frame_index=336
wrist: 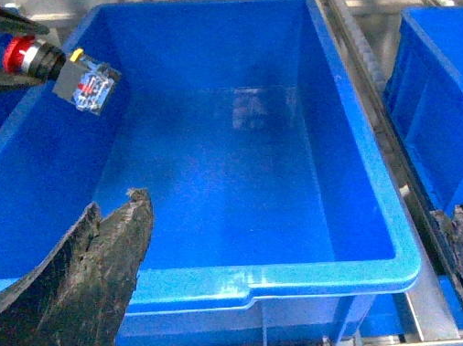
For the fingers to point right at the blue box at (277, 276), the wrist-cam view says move down.
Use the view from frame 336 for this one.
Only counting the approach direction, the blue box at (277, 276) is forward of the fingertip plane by 79 mm.
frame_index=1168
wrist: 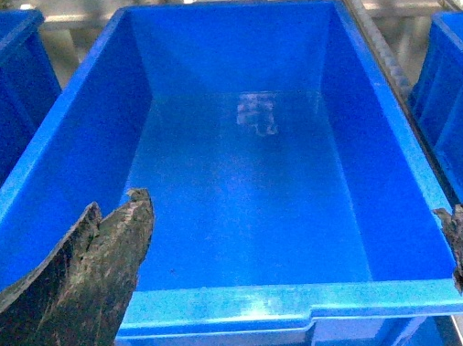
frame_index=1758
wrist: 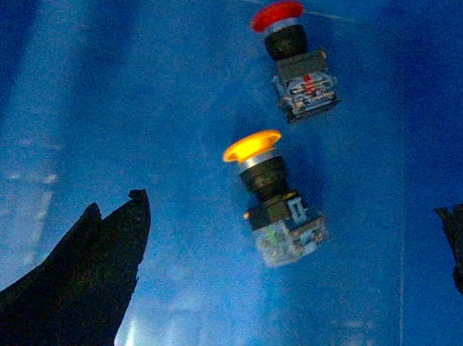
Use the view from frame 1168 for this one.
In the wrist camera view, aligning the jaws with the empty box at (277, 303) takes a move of 2 mm to the left and 132 mm down.
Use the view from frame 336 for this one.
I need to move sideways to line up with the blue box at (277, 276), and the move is 2 mm to the left.
